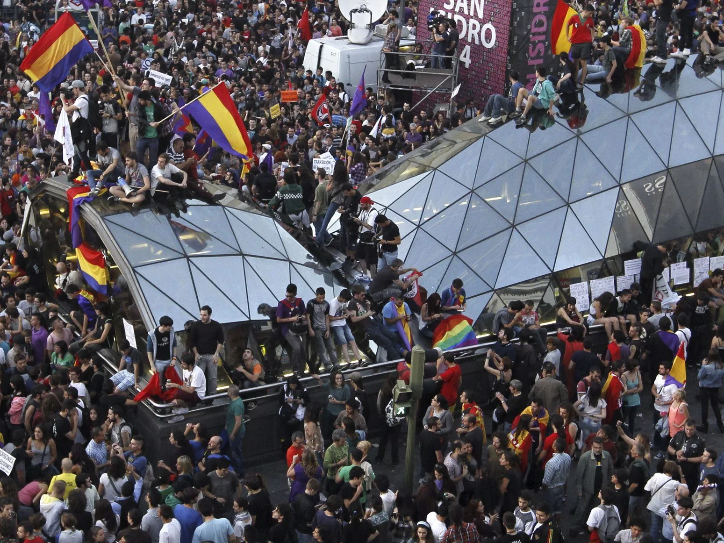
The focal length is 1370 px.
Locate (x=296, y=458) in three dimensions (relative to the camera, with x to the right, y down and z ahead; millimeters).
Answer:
(-589, 1675, 12320)

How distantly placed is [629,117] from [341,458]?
28.4 ft

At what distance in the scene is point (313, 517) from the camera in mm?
11440

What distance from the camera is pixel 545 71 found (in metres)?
24.2

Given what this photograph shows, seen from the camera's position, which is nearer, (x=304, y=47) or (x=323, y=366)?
(x=323, y=366)

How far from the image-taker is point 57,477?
11.3 meters

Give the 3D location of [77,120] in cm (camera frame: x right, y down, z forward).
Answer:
(-386, -205, 1843)

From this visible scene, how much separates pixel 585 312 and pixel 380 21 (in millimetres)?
11819

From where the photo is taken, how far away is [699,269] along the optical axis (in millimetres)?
18247

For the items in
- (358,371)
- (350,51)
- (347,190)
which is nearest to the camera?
(358,371)

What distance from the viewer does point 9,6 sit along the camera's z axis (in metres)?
30.1

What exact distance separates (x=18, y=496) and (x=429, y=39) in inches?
644

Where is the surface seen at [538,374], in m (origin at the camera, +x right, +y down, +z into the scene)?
(1.91, 1.11, 14.98)

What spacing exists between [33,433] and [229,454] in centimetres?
193

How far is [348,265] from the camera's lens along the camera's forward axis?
56.8 feet

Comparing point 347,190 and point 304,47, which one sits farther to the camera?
point 304,47

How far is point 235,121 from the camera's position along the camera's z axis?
18.0 meters

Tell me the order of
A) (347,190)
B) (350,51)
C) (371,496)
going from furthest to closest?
(350,51), (347,190), (371,496)

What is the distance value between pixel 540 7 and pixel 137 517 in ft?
49.9

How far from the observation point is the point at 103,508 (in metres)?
11.0

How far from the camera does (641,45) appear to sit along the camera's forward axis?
1939 cm

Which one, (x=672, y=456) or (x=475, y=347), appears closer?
(x=672, y=456)

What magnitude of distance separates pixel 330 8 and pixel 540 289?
1636 cm
